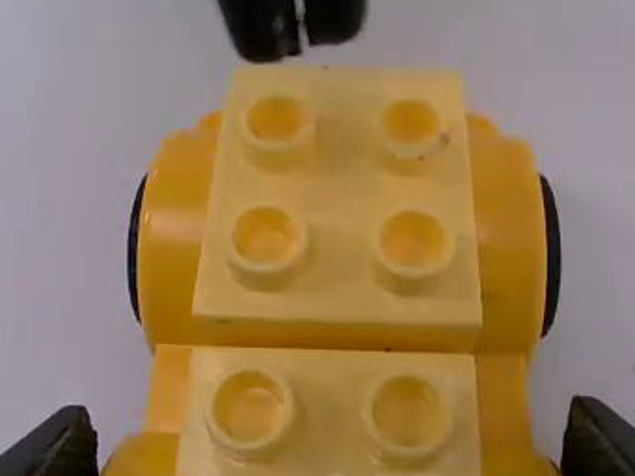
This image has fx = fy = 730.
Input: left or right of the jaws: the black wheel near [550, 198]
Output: Right.
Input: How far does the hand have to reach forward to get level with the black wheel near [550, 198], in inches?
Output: 1.0 inches.
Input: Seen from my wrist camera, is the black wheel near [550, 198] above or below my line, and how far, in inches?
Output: Up 0.9 inches.
